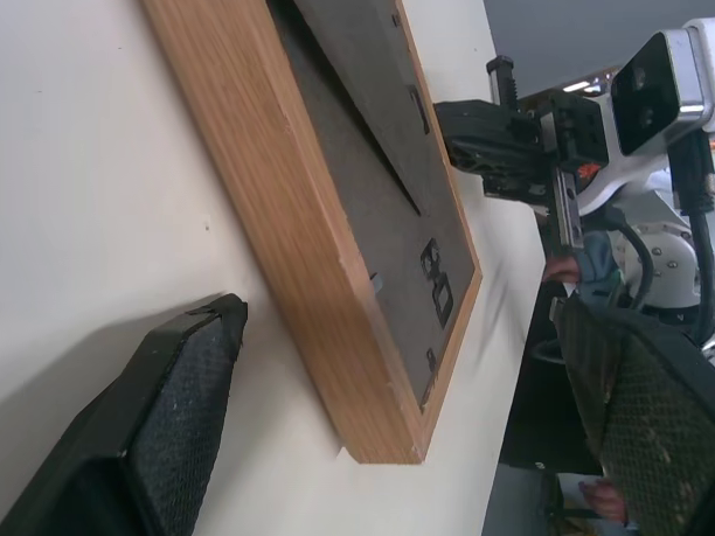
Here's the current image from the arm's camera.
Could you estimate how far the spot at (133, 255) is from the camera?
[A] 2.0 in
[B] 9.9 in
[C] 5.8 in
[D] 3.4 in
[D]
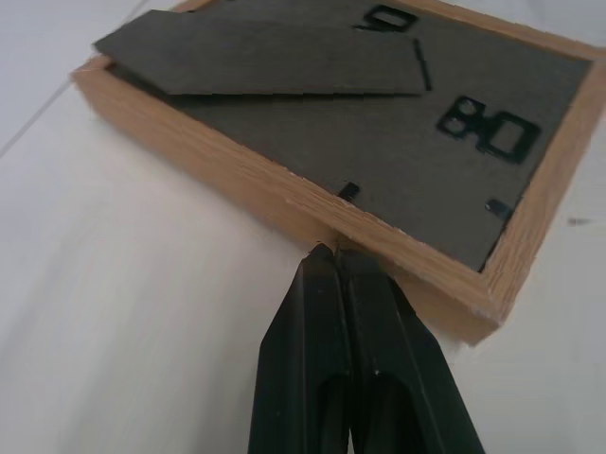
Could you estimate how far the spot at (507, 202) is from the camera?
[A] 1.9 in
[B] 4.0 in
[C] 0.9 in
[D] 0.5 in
[B]
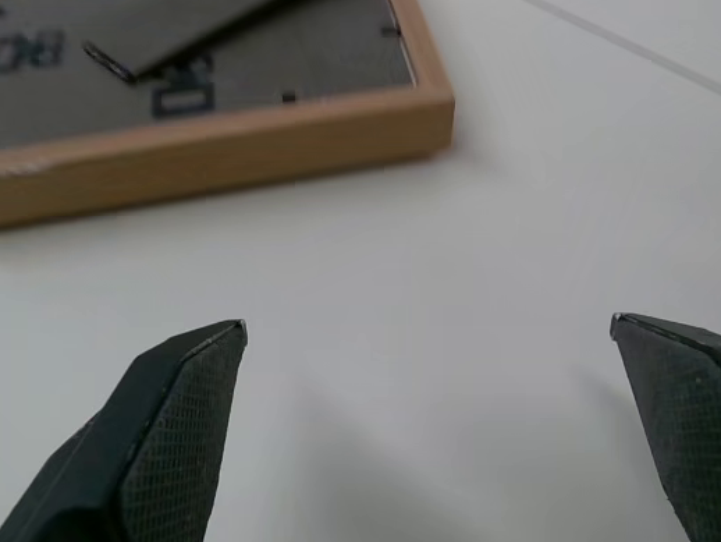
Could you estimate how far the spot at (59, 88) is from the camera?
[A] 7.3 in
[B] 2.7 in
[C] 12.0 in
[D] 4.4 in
[A]
